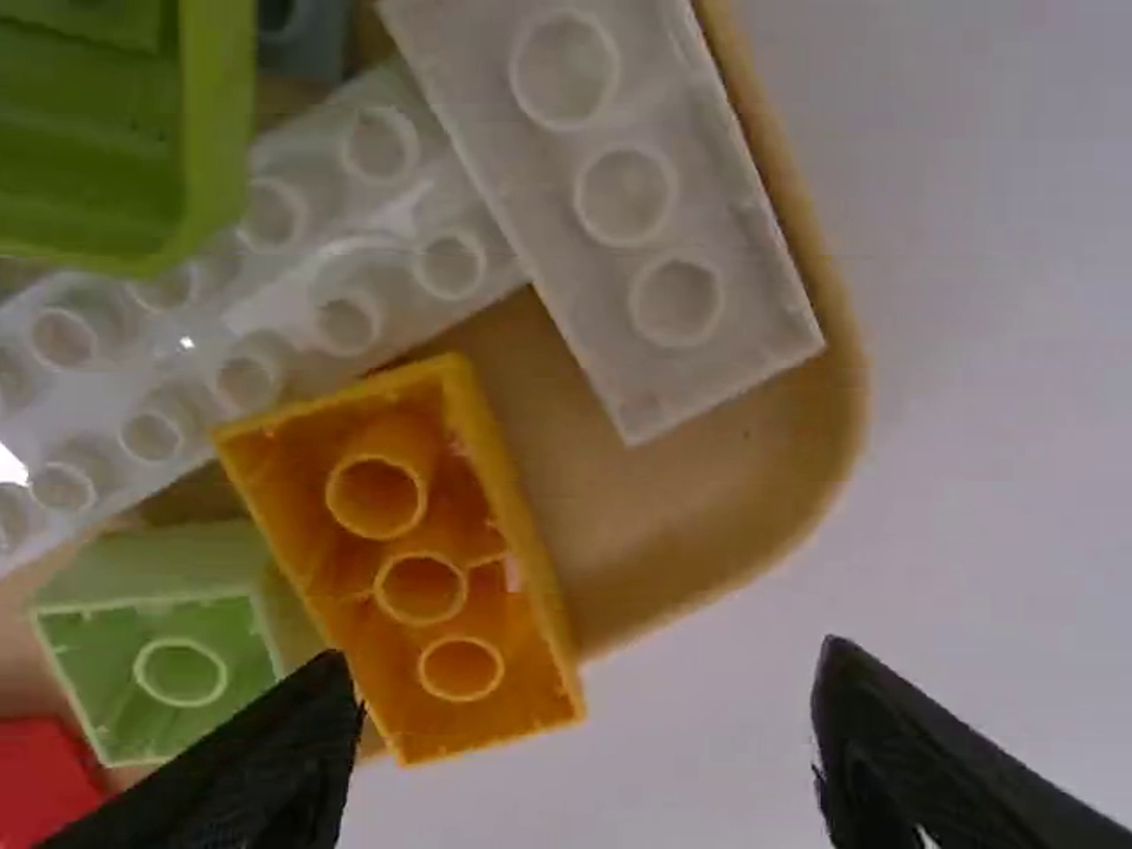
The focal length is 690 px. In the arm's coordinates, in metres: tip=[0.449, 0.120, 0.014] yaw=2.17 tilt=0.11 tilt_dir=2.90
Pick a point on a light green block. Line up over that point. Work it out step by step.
Light green block: pixel (168, 657)
Where the gripper would land: (573, 590)
Offset right in the image ≈ -0.062 m
Offset up in the image ≈ -0.004 m
Image right, in the arm's axes = (cos(yaw), sin(yaw)) = (cos(2.17), sin(2.17)) = (-0.564, 0.826)
Image up, in the arm's axes = (-sin(yaw), cos(yaw)) = (-0.826, -0.564)
Move = offset right × image right + offset up × image up = -0.062 × (-0.564, 0.826) + (-0.004) × (-0.826, -0.564) = (0.038, -0.049) m
New position = tip + move = (0.449, 0.120) + (0.038, -0.049) = (0.487, 0.071) m
Distance to move = √(0.038² + (-0.049)²) = 0.062 m
Lined up before the move (within 0.02 m)? 0.062 ≥ 0.02, so no
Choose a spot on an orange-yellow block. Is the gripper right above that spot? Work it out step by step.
Orange-yellow block: pixel (421, 563)
Where the gripper would land: (573, 590)
Offset right in the image ≈ -0.023 m
Offset up in the image ≈ 0.011 m
Image right, in the arm's axes = (cos(yaw), sin(yaw)) = (cos(2.17), sin(2.17)) = (-0.564, 0.826)
Image up, in the arm's axes = (-sin(yaw), cos(yaw)) = (-0.826, -0.564)
Move = offset right × image right + offset up × image up = -0.023 × (-0.564, 0.826) + 0.011 × (-0.826, -0.564) = (0.004, -0.025) m
New position = tip + move = (0.449, 0.120) + (0.004, -0.025) = (0.453, 0.095) m
Distance to move = √(0.004² + (-0.025)²) = 0.025 m
Lined up (within 0.02 m)? 0.025 ≥ 0.02, so no
